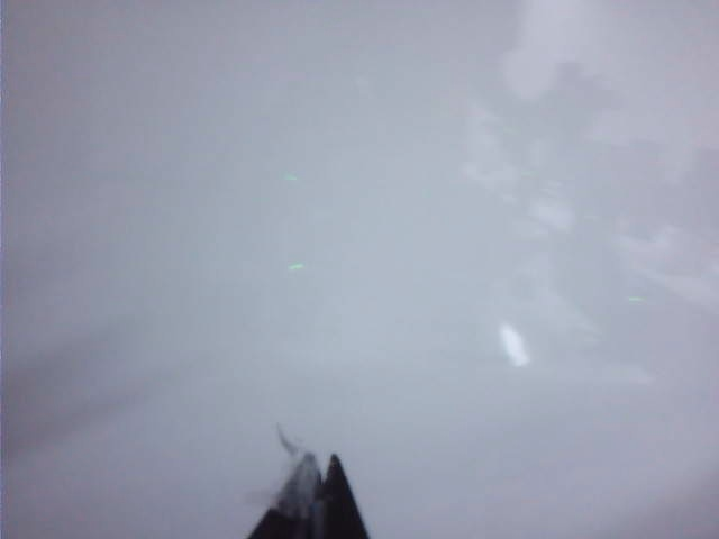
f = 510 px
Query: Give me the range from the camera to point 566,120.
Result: approx. 12.1 inches
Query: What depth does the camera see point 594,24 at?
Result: approx. 11.7 inches
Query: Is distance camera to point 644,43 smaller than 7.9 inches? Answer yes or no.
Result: no
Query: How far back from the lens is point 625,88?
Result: approx. 11.9 inches
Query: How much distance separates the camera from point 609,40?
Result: approx. 11.7 inches
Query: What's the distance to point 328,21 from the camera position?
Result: approx. 12.6 inches
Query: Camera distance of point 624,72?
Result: approx. 11.8 inches
